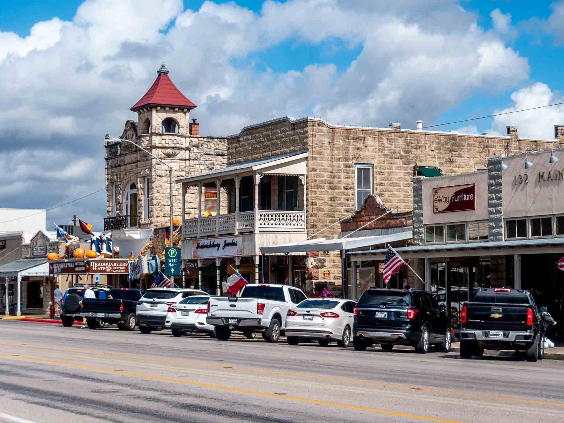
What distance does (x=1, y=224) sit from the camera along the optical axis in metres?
68.4

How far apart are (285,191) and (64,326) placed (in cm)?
1146

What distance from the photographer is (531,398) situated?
41.4 feet

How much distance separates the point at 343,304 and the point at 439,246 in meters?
4.68

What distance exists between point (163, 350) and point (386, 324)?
5763 millimetres

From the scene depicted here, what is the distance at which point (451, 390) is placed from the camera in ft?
44.0

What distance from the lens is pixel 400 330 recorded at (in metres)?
22.5

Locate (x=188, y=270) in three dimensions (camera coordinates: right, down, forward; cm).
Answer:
(-493, 311, 4599)

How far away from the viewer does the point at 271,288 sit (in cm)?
2755

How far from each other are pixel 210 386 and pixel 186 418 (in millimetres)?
3159

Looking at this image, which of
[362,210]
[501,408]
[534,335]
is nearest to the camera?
[501,408]

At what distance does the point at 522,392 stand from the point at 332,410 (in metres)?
3.78

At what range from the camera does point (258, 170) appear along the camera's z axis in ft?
122

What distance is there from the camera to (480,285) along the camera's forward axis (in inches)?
1205

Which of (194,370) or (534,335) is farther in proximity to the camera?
(534,335)

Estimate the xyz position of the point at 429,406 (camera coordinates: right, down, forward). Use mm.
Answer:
(1939, 2569, 11581)

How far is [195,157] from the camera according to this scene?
49.1m

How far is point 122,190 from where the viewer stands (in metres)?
50.9

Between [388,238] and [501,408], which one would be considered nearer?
[501,408]

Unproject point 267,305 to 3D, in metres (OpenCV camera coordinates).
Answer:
(-0.44, 2.87, 26.78)

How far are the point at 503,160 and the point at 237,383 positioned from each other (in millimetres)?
18219

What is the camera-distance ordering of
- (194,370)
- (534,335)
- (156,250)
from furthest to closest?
(156,250), (534,335), (194,370)

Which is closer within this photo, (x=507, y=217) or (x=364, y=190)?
(x=507, y=217)
